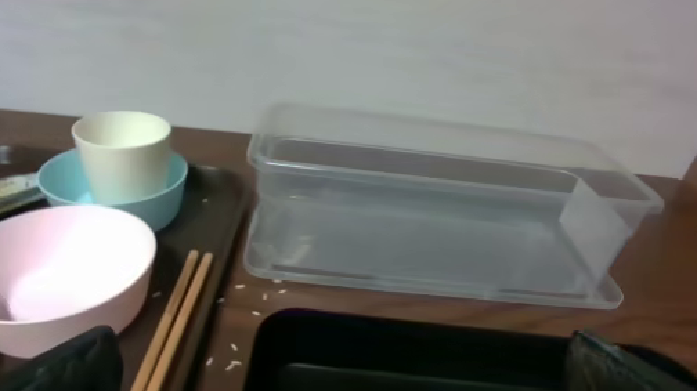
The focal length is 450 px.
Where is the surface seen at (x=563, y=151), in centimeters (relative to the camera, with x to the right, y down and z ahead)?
(21.0, -4.3, 44.4)

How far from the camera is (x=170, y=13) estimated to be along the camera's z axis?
0.530 meters

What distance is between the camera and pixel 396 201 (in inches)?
12.92

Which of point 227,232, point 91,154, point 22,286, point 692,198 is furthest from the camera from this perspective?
point 692,198

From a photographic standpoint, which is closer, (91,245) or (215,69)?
(91,245)

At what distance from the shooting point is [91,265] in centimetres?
32.0

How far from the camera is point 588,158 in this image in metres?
0.433

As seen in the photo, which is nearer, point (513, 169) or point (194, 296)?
point (194, 296)

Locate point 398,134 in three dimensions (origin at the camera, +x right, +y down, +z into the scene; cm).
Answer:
(4.9, -5.9, 44.3)

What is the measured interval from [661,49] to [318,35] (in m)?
0.430

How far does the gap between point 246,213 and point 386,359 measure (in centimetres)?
21.0

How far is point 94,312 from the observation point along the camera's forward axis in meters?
0.248

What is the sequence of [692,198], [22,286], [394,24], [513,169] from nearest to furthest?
[22,286] < [513,169] < [394,24] < [692,198]

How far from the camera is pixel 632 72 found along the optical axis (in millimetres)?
586

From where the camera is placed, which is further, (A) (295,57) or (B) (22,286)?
(A) (295,57)

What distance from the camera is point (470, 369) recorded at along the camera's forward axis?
0.292m

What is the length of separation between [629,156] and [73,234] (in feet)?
2.271

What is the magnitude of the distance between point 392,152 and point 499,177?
0.115 metres

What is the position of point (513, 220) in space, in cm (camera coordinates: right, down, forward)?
(12.7, 1.9, 35.0)

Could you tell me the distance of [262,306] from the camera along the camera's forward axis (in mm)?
332

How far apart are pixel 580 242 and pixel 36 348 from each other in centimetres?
39.6

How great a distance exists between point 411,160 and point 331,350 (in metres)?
0.229

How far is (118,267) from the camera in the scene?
31.8 centimetres
